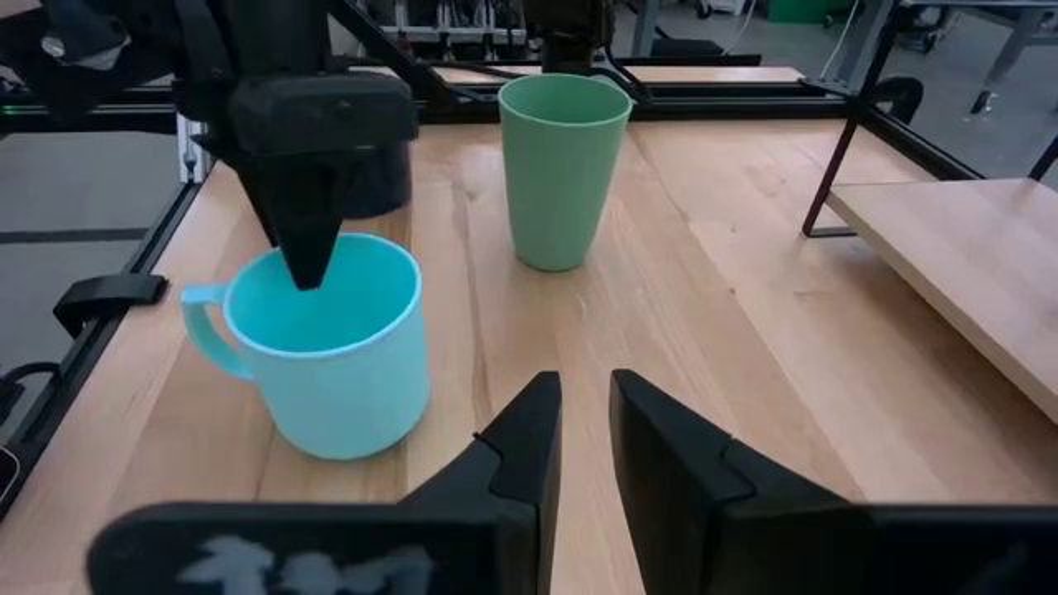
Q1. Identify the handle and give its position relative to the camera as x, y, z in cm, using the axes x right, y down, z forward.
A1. (-15.7, -0.1, 25.2)

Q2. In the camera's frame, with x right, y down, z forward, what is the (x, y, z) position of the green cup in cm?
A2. (2.4, -13.5, 38.2)

